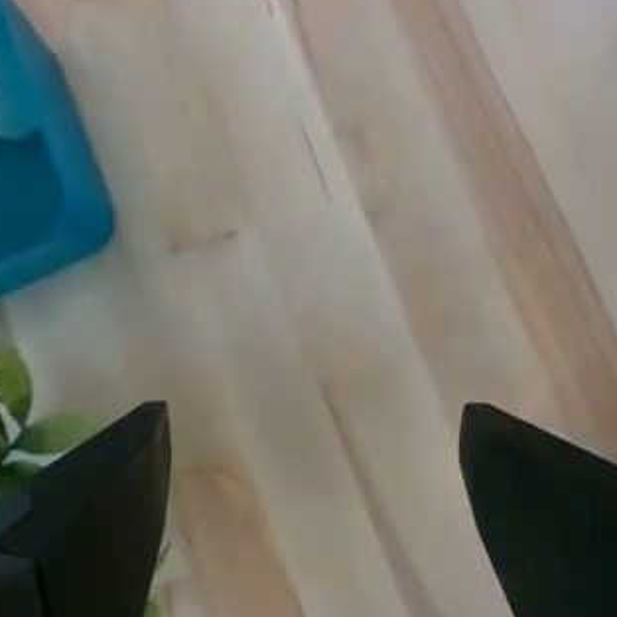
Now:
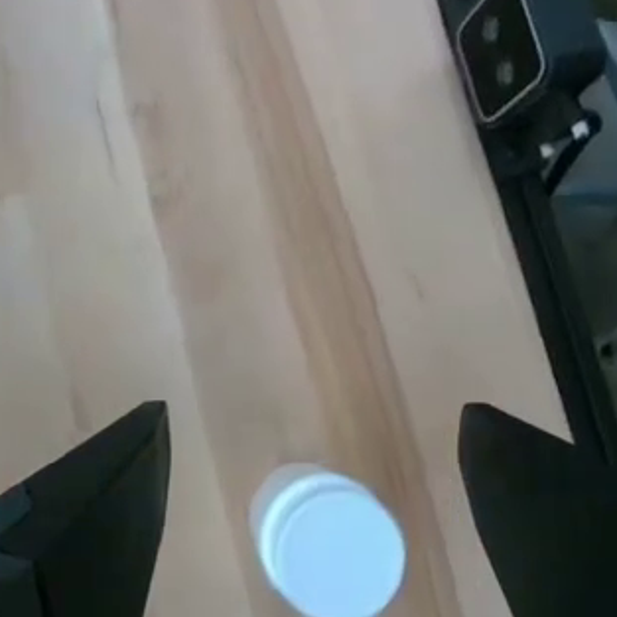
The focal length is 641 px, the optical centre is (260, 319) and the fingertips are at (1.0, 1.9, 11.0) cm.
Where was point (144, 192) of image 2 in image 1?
[358, 206]
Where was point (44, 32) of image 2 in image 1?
[247, 77]
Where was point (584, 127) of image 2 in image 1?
out of view
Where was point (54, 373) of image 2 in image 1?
[305, 377]
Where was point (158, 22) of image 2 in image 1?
[346, 44]
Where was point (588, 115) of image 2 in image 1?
out of view
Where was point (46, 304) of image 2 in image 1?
[289, 318]
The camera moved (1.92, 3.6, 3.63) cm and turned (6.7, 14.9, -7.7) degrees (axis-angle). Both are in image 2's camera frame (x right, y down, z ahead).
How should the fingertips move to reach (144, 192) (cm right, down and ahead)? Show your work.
Same point in image 1: (358, 206)
Lens distortion: small
With the camera's turn undone = (358, 206) rotated by (-6.7, -14.9, 7.7) degrees = (199, 286)
Disparity in y = 286 - 192 = 94 px
Pixels from centre = 286 - 319 = -33 px
Depth = (focal length * move down - pixels from centre * move ahead) / disparity = (641 * 3.6 - (-33) * 3.63) / 94 = (2307.6 - (-119.79)) / 94 = 2427.39 / 94 = 25.8 cm
Right of the camera = (x - centre x) * depth / focal length = (144 - 260) * 25.8 / 641 = -4.7 cm
Down from the camera = (y - centre y) * depth / focal length = (192 - 319) * 25.8 / 641 = -5.1 cm
From the fingertips = (right, down, depth) - fingertips = (-4.7, -5.1, 25.8) - (1.0, 1.9, 11.0) = (-5.7, -7.0, 14.8) cm
Would the fingertips close on that exact spot? no
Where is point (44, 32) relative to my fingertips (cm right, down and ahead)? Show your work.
Same point in image 1: (247, 77)
Lens distortion: small
With the camera's turn undone = (247, 77) rotated by (-6.7, -14.9, 7.7) degrees = (108, 142)
Disparity in y = 142 - 32 = 110 px
Pixels from centre = 142 - 319 = -177 px
Depth = (focal length * move down - pixels from centre * move ahead) / disparity = (641 * 3.6 - (-177) * 3.63) / 110 = (2307.6 - (-642.51)) / 110 = 2950.11 / 110 = 26.8 cm
Right of the camera = (x - centre x) * depth / focal length = (44 - 260) * 26.8 / 641 = -9.0 cm
Down from the camera = (y - centre y) * depth / focal length = (32 - 319) * 26.8 / 641 = -12.0 cm
From the fingertips = (right, down, depth) - fingertips = (-9.0, -12.0, 26.8) - (1.0, 1.9, 11.0) = (-10.0, -13.9, 15.8) cm
Would the fingertips close on that exact spot? no
